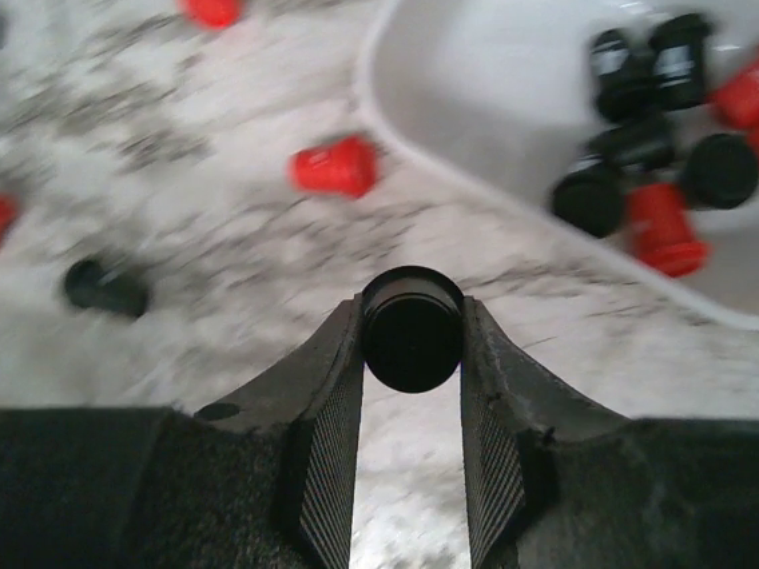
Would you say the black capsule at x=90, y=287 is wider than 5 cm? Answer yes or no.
no
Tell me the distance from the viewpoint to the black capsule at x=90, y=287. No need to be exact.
31 cm
